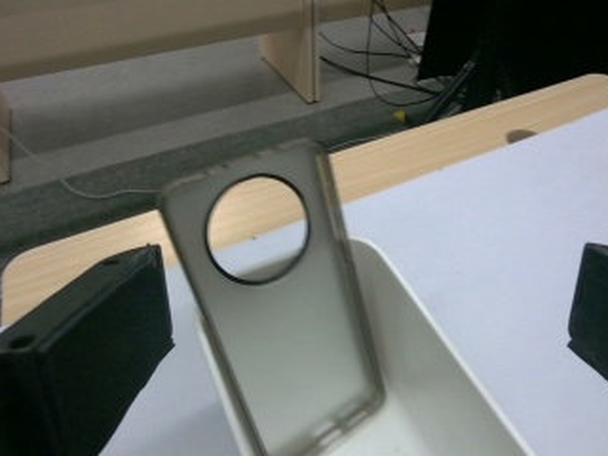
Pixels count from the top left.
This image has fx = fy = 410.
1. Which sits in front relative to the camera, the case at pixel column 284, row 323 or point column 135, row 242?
the case at pixel column 284, row 323
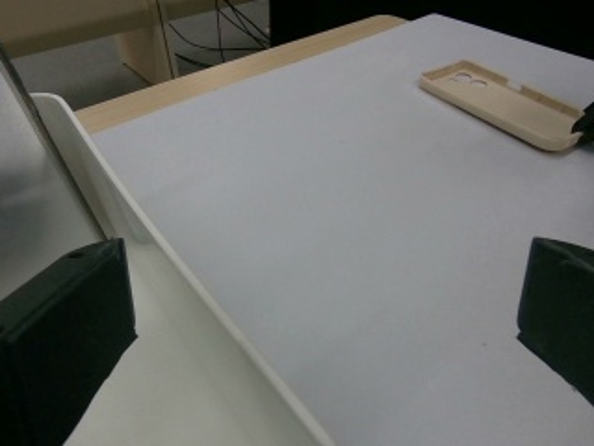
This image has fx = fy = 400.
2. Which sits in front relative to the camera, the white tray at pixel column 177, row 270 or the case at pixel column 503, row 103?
the white tray
